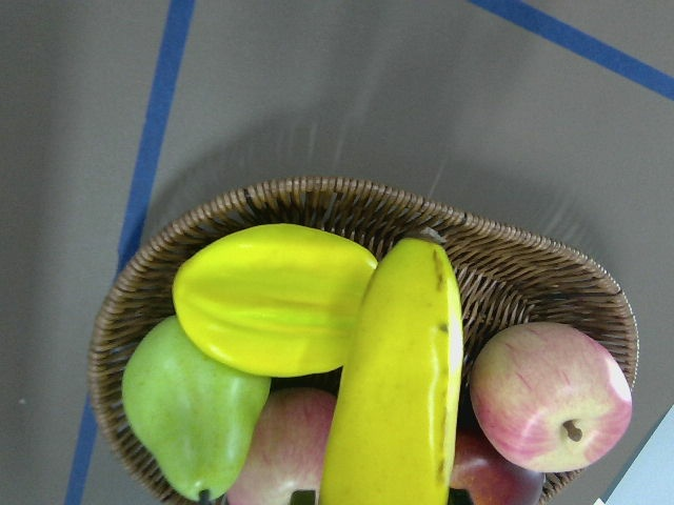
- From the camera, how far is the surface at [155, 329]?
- 0.263 m
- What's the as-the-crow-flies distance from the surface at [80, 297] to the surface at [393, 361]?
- 0.229 m
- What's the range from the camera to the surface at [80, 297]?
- 0.296 m
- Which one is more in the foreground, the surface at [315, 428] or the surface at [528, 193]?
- The surface at [315, 428]
